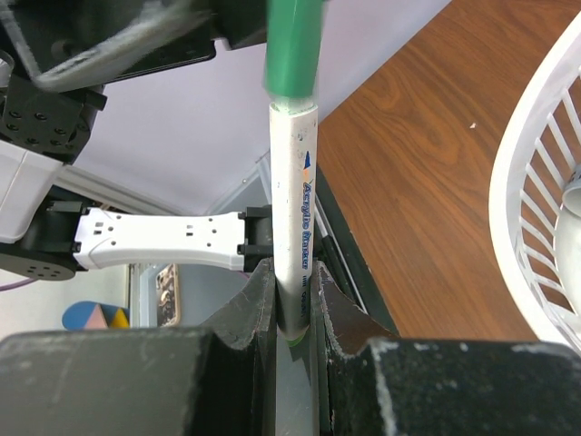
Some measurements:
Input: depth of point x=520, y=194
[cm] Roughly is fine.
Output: 27
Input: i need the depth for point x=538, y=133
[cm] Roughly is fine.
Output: 28
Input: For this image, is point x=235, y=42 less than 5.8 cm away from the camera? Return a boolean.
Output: false
